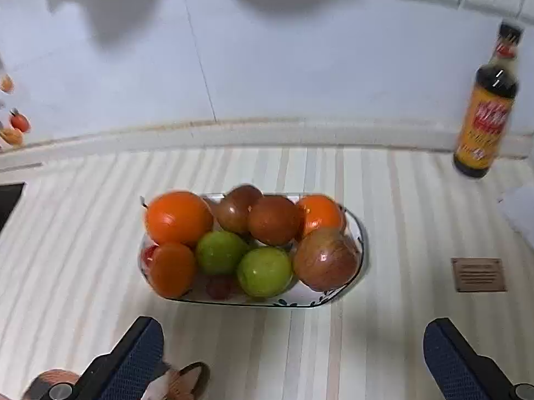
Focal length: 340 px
Operator: gripper aperture needed for the big reddish apple located at column 326, row 258? Roughly is fine.
Robot: 68 mm wide.
Operator: Quick one: depth of the smaller orange located at column 172, row 269? Roughly is fine.
Robot: It's 339 mm away.
Operator: Tell me the distance between the camera and the pale striped cloth located at column 339, row 375. Roughly is fine.
Robot: It's 325 mm away.
Operator: Checking: how far is the big reddish apple located at column 326, row 258 from my camera right now? Roughly is fine.
Robot: 327 mm, roughly.
Operator: At what distance from the camera does the large round orange located at column 179, row 217 appear? Roughly is fine.
Robot: The large round orange located at column 179, row 217 sits about 373 mm away.
